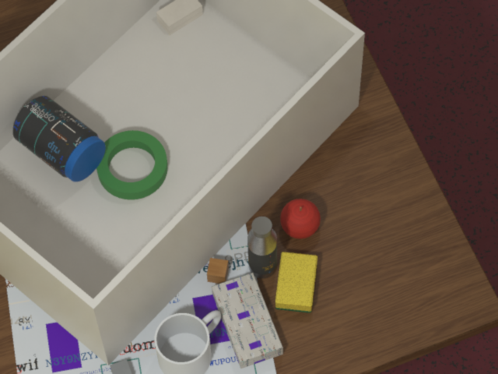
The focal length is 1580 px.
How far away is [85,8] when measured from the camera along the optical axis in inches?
98.84

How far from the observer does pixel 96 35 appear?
8.512ft

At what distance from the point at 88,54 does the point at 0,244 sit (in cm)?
43.2

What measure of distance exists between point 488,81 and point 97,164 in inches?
43.93

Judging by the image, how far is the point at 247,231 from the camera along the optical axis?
250.2 cm

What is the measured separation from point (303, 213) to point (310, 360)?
229mm

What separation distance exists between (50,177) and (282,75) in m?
0.419

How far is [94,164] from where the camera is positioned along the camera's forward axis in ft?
8.243

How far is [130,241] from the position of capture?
2.493 meters

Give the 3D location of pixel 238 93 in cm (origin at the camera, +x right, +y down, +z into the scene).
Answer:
(-1.7, -15.5, 261.5)

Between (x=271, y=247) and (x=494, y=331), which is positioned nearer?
(x=271, y=247)

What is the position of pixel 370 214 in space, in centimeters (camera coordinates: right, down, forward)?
(19.4, 4.4, 251.2)

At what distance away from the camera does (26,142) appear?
2499 mm

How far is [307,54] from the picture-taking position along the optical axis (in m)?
2.573

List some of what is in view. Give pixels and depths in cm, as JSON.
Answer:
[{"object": "cube", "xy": [217, 270], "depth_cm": 243.9}, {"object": "box", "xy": [247, 320], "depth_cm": 240.0}]

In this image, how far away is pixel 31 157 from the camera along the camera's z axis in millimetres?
2566

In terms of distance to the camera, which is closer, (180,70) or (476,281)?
(476,281)
